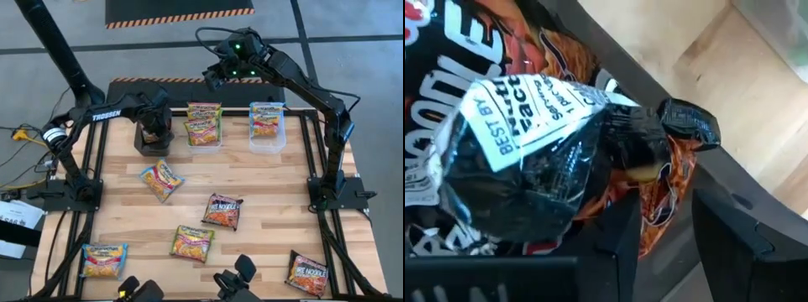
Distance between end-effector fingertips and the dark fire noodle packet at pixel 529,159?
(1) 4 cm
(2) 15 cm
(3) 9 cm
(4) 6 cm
(4)
